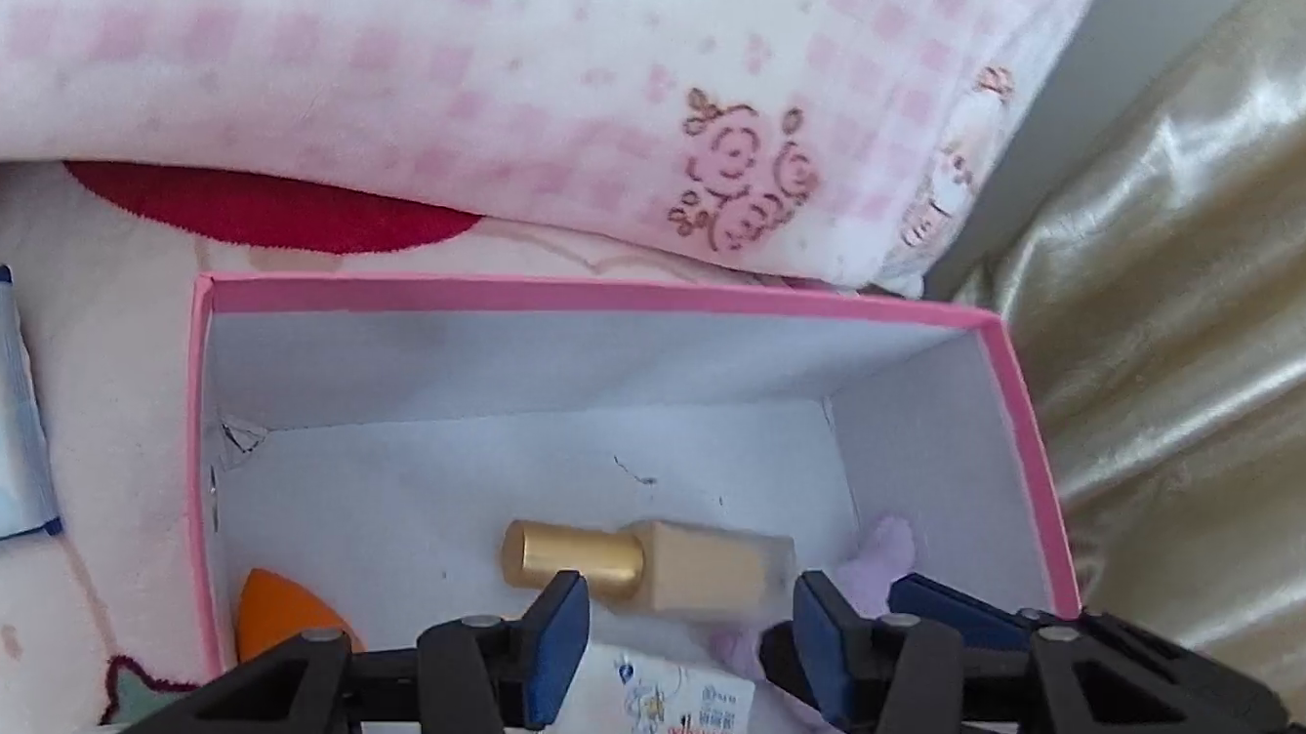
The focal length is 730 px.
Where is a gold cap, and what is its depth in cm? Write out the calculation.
Position in the image: (536, 550)
Edge pixels: (500, 553), (644, 569)
Span in pixels = √((644 − 500)² + (569 − 553)²) = 145 px
Actual span ≈ 5.0 cm
Distance from the camera = focal length × actual span / span in pixels = 730 × 5.0 / 145 = 25.2 cm
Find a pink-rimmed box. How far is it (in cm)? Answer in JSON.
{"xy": [374, 427], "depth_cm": 23.9}
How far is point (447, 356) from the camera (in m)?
0.20
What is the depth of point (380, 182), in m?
0.23
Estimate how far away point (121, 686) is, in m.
0.16
